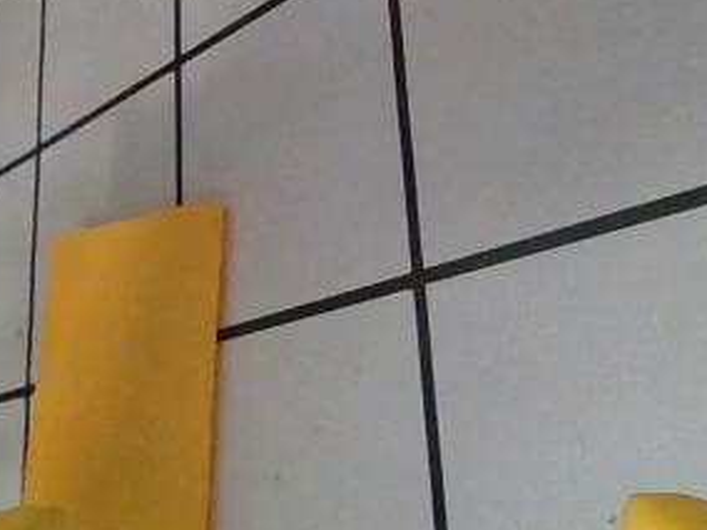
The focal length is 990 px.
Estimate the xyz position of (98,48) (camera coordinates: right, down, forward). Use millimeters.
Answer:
(-101, -86, 381)

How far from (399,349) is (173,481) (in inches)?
3.87

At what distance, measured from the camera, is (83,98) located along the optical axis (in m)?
0.383

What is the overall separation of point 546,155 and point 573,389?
5.2 centimetres

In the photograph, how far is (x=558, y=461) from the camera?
0.690 ft

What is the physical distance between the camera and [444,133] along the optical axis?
0.807 feet

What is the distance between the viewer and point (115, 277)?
0.344 m

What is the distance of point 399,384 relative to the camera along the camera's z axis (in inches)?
9.63

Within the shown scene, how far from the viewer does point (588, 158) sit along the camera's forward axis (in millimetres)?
215

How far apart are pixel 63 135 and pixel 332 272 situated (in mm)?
175

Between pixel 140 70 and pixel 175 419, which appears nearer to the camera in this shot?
pixel 175 419

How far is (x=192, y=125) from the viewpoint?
1.068ft

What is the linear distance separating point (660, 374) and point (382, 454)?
0.250ft

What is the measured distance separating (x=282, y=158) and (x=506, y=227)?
0.283ft

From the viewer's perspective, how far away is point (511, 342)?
223 millimetres

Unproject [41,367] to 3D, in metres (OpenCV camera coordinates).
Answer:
(-0.119, 0.039, 0.372)

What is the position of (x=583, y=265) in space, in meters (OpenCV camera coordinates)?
(0.049, 0.000, 0.213)

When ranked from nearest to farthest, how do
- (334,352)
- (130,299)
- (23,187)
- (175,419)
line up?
(334,352) → (175,419) → (130,299) → (23,187)

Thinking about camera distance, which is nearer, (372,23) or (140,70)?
(372,23)

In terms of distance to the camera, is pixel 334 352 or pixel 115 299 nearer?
pixel 334 352

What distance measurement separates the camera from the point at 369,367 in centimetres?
25.2

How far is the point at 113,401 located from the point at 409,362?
132 mm

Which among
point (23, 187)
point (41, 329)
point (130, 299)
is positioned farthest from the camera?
point (23, 187)
